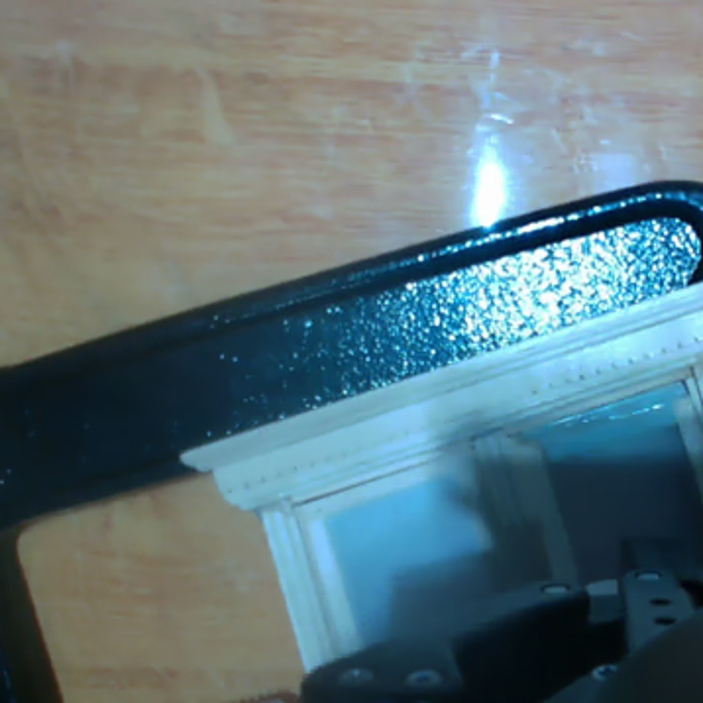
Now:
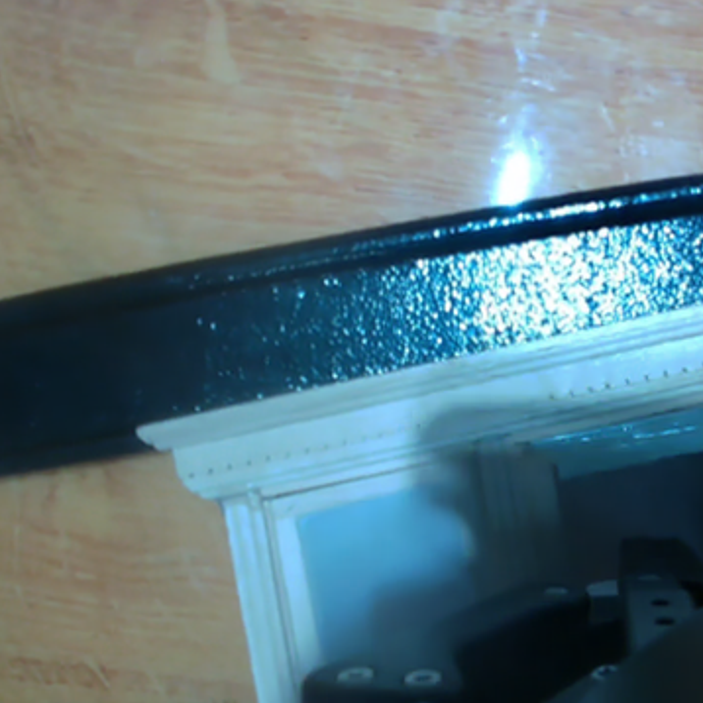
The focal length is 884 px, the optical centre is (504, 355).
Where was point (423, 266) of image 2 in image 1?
[412, 288]
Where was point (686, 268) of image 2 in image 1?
[640, 267]
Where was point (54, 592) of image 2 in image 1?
[117, 606]
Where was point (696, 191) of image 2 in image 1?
[642, 199]
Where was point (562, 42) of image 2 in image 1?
[514, 79]
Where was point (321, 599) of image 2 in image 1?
[353, 587]
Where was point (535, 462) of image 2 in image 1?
[526, 449]
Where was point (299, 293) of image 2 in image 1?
[306, 323]
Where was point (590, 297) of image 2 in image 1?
[560, 300]
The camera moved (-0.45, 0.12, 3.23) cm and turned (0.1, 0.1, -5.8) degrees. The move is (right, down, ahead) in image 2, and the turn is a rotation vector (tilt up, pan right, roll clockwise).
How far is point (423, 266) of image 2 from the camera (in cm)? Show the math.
Same point in image 1: (412, 288)
Lens distortion: small
With the camera's turn undone = (412, 288) rotated by (-0.1, -0.1, 5.8) degrees = (418, 281)
Parallax in y = 281 − 266 = 15 px
Pixels from centre = 281 − 355 = -74 px
Depth = (focal length × move down − pixels from centre × move ahead) ÷ parallax = (884 × 0.12 − (-74) × 3.23) ÷ 15 = (106.08 − (-239.02)) ÷ 15 = 345.1 ÷ 15 = 23.0 cm
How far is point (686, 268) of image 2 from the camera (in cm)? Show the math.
Same point in image 1: (640, 267)
Lens distortion: small
With the camera's turn undone = (640, 267) rotated by (-0.1, -0.1, 5.8) degrees = (647, 283)
Parallax in x = 647 − 686 = -39 px
Pixels from centre = 647 − 504 = 143 px
Depth = (focal length × move right − pixels from centre × move ahead) ÷ parallax = (884 × (-0.45) − 143 × 3.23) ÷ (-39) = (-397.8 − 461.89) ÷ (-39) = -859.69 ÷ (-39) = 22.0 cm
